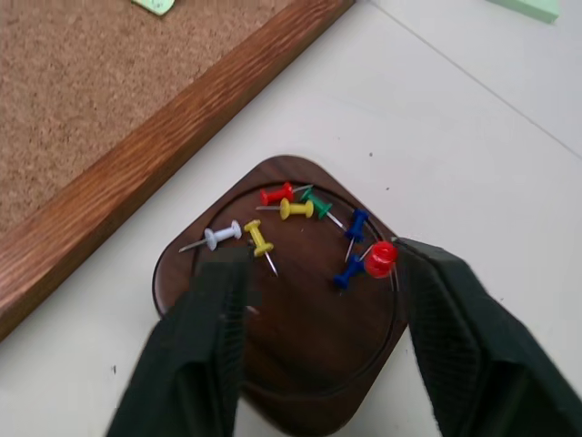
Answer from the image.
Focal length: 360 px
From where the picture was taken, the spot at pixel column 219, row 45 is about 17 cm away.
In camera coordinates, the spot at pixel column 238, row 383 has a depth of 8 cm.
From the camera's viewpoint, the farther of the spot at pixel column 372, row 152 and the spot at pixel column 48, row 263 is the spot at pixel column 372, row 152.
The estimated depth of the spot at pixel column 304, row 188 from the camera is 17 cm.
In camera coordinates, the spot at pixel column 497, row 89 has a depth of 24 cm.
The segment joining the spot at pixel column 219, row 45 and the spot at pixel column 304, row 188 has a length of 8 cm.
The photo places the spot at pixel column 175, row 273 at a depth of 14 cm.
